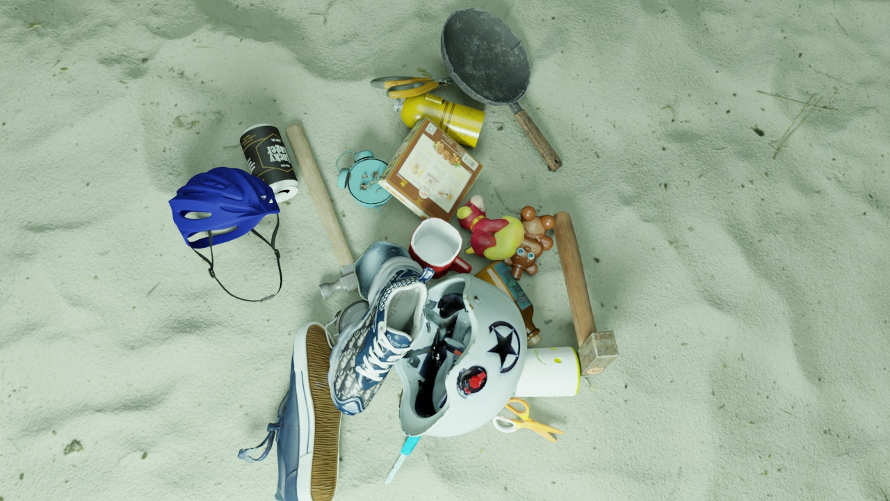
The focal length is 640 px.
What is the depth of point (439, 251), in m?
1.068
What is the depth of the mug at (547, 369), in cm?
108.3
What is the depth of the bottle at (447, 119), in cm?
118.5
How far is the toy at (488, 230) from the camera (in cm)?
112.7
